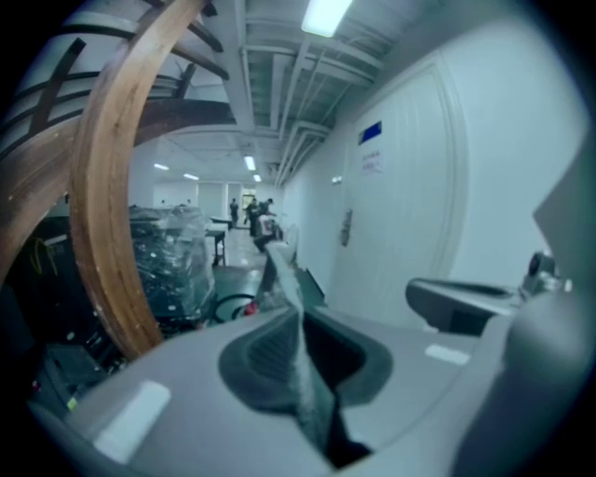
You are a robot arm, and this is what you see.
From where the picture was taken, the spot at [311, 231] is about 2.4 meters away.
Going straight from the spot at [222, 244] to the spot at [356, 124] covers 2.9 meters.
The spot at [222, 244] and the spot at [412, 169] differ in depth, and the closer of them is the spot at [412, 169].
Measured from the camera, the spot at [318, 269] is 2.0 meters away.
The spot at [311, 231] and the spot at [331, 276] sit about 1.0 meters from each other.
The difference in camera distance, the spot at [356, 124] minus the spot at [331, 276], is -0.5 meters.
